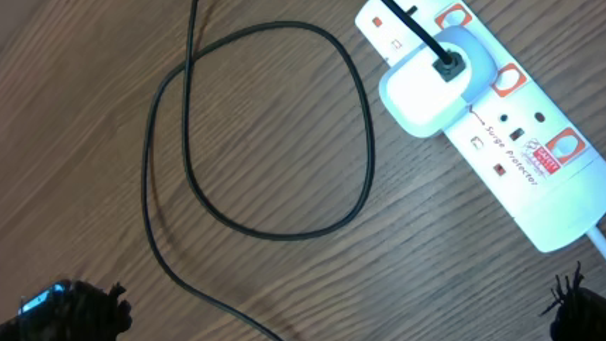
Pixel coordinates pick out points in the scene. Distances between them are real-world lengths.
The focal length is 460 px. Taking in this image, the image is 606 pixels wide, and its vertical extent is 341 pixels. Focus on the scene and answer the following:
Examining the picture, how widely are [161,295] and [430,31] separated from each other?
1.073 feet

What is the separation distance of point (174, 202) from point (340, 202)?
0.16 m

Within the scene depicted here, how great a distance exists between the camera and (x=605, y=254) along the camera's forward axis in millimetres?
275

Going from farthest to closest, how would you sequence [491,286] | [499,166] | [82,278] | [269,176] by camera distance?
[82,278] > [269,176] > [491,286] > [499,166]

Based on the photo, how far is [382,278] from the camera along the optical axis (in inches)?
13.67

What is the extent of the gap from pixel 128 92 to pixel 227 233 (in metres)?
0.17

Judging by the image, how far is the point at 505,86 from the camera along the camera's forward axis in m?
0.28

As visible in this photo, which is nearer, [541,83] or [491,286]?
[541,83]

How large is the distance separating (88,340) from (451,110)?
0.23 metres

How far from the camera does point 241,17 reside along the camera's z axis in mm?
390

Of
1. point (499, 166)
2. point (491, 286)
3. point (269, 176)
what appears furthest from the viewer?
point (269, 176)

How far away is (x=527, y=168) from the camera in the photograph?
27.8cm

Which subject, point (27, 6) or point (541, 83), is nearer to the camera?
point (541, 83)

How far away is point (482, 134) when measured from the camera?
0.946 feet

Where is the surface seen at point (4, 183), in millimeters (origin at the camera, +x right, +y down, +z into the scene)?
(-321, 13, 518)

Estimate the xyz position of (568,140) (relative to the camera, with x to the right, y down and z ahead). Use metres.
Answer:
(0.165, -0.019, 0.270)

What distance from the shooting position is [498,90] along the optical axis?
0.928ft

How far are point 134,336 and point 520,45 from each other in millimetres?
417

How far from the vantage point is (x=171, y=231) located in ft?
1.40

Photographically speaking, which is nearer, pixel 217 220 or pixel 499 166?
pixel 499 166

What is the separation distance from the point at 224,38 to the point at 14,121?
0.899 feet

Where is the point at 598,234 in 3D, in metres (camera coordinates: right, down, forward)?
(0.186, 0.041, 0.275)

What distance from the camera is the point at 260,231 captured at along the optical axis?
387 mm
